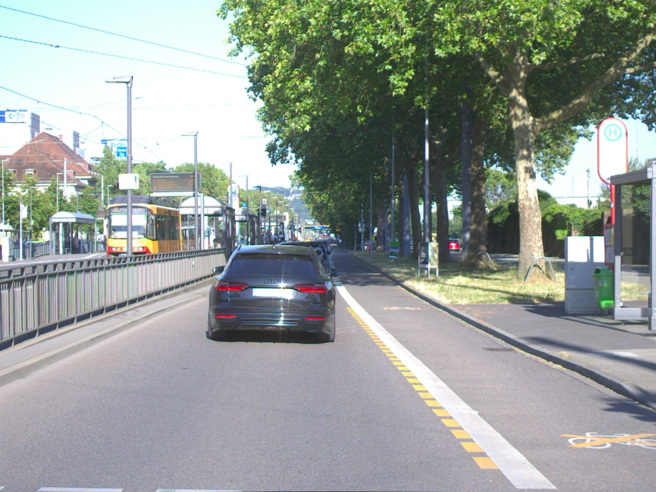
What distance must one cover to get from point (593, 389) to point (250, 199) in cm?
4977

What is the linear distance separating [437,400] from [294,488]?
498 centimetres

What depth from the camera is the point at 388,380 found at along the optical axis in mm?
15243

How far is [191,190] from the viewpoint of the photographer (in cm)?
4622

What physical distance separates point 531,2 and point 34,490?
23.9 meters

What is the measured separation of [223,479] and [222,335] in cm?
1132

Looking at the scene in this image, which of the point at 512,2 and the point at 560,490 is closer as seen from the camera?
the point at 560,490

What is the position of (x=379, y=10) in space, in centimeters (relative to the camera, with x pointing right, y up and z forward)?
(123, 558, 3345)

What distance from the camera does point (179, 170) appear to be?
46052mm

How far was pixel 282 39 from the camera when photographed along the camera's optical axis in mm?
44081

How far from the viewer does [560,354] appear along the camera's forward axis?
735 inches

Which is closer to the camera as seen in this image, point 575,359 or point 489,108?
point 575,359

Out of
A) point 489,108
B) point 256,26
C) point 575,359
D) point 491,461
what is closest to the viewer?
point 491,461

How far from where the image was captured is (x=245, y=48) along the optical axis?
4522 centimetres

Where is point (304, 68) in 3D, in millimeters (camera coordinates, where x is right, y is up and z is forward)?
(-607, 4651, 37039)

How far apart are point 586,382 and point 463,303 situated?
15.4 metres

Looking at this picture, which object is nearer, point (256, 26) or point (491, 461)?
point (491, 461)

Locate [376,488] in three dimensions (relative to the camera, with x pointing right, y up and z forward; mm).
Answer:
(297, -1465, 8555)

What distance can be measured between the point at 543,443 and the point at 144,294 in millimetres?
17644

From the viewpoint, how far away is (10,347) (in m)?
16.9

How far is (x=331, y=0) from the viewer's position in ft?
114

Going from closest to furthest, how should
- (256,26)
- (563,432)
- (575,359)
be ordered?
(563,432)
(575,359)
(256,26)

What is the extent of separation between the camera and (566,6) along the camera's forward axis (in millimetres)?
31751
